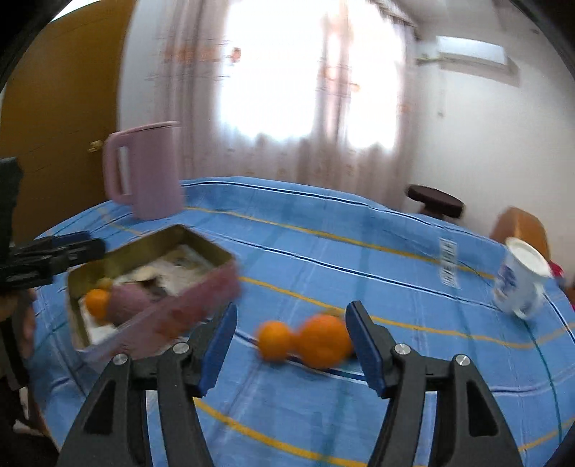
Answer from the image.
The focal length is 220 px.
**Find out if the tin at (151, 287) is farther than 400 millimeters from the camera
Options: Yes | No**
No

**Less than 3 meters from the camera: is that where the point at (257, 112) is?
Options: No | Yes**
Yes

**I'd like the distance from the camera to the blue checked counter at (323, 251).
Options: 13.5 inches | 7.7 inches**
13.5 inches

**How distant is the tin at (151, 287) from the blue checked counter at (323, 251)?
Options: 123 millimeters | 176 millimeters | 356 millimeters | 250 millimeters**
250 millimeters

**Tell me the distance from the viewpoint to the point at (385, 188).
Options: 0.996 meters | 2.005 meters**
2.005 meters

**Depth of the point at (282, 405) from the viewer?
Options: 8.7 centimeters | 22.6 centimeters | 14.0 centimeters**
14.0 centimeters

